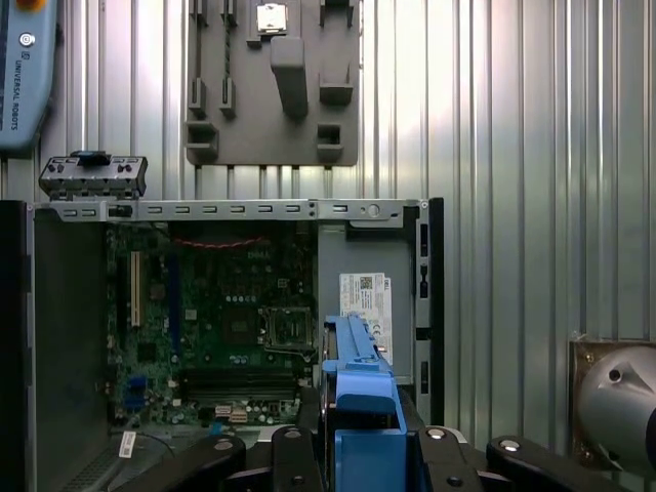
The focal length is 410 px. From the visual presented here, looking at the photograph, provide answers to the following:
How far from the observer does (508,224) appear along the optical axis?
498 millimetres

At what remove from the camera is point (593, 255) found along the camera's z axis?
1.637ft

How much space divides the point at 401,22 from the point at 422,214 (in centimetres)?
30.7

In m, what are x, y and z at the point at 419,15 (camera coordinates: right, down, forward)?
(0.116, -0.294, 0.498)

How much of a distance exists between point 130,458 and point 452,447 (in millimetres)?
440

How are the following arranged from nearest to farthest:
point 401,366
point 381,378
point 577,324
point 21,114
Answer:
point 381,378, point 401,366, point 21,114, point 577,324

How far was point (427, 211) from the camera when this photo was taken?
32.7cm

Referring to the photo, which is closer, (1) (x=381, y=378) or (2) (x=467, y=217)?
(1) (x=381, y=378)

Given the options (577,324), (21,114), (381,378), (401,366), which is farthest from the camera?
(577,324)

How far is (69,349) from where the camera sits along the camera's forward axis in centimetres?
39.2

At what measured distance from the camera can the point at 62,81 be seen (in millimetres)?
489

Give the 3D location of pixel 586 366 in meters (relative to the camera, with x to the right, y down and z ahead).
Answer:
(0.317, 0.137, 0.489)

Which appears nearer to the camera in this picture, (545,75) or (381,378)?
(381,378)

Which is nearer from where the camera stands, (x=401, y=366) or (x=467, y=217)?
(x=401, y=366)

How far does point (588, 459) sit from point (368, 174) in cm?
43.9

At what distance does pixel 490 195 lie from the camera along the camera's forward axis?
49.8 cm

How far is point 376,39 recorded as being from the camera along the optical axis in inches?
19.56

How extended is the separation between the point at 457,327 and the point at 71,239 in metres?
0.436

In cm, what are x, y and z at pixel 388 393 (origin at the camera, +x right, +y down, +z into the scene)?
(1.9, 4.2, 12.3)

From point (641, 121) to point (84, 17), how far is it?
700 mm

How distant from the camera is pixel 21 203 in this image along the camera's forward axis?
32.1 cm

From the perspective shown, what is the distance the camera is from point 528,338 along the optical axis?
1.630 ft

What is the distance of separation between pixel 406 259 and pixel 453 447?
23.7cm
